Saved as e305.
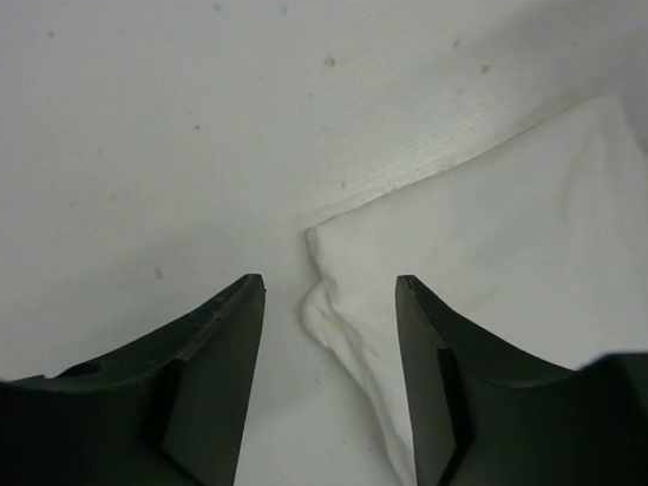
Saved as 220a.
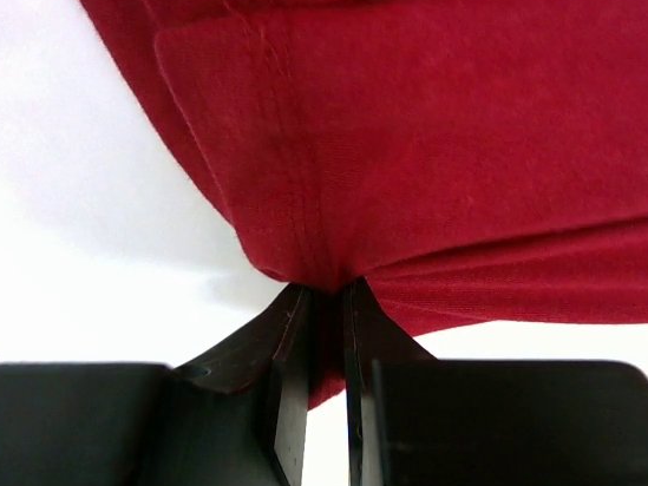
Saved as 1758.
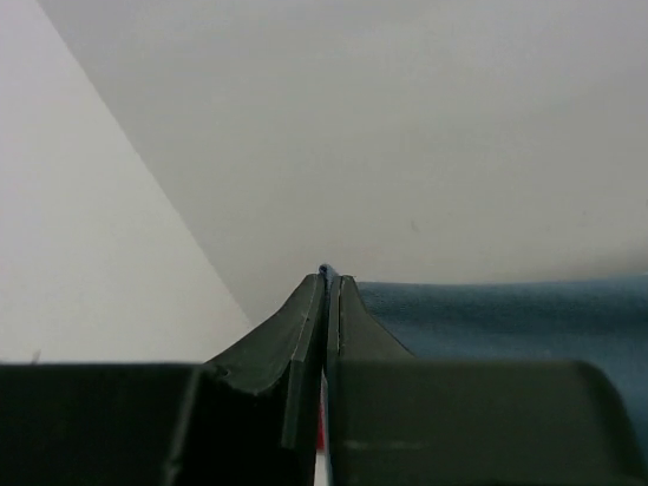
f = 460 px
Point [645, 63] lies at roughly 59.0 cm from the camera.
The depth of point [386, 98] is 63.7 cm.
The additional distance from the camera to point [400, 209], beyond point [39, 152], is 22.3 cm.
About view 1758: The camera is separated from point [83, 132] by 60.9 cm.
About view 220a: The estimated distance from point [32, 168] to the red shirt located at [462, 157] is 11.7 cm.
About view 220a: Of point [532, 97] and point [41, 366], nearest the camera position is point [41, 366].
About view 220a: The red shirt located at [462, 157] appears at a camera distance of 11.6 cm.
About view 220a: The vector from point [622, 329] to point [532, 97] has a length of 11.5 cm.
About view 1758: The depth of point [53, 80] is 58.1 cm.
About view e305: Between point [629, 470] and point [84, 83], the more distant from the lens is point [84, 83].
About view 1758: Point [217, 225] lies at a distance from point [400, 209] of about 31.0 cm.
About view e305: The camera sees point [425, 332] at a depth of 9.6 cm.
